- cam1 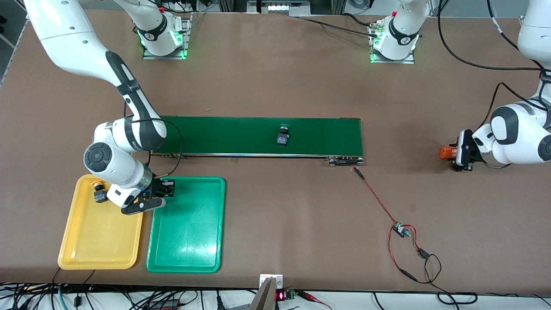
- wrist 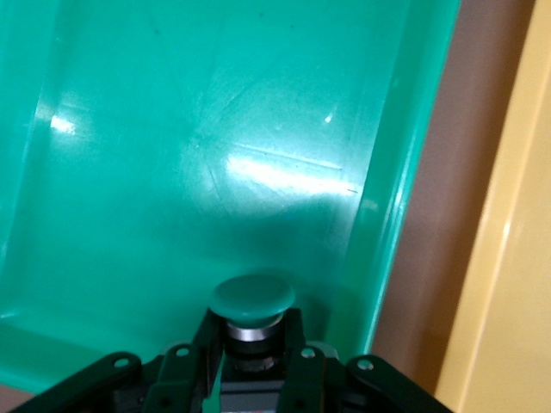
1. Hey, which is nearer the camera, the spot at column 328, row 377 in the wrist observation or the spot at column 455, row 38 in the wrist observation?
The spot at column 328, row 377 in the wrist observation
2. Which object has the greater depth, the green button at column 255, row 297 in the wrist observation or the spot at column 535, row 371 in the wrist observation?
The spot at column 535, row 371 in the wrist observation
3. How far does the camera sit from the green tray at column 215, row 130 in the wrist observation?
20.3 centimetres
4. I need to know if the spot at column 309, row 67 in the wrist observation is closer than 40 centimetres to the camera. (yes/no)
Yes
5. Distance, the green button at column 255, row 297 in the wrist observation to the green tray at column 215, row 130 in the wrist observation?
10.7 centimetres
